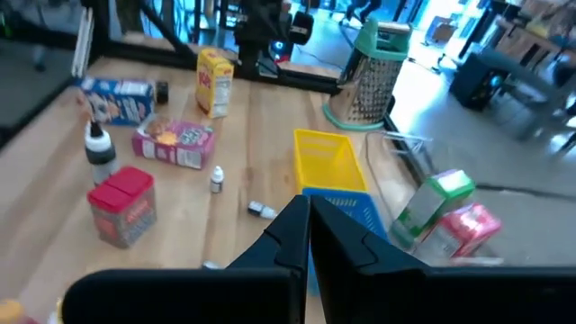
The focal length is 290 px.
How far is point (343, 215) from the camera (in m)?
0.085
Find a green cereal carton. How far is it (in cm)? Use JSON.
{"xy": [446, 188], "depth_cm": 39.9}
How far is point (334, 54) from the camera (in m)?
3.146
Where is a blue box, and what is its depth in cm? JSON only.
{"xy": [117, 100], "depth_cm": 50.2}
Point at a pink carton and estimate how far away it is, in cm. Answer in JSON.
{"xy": [171, 140], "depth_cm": 48.0}
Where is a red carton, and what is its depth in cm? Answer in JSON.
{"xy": [121, 199], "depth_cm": 32.8}
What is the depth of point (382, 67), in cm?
63.9
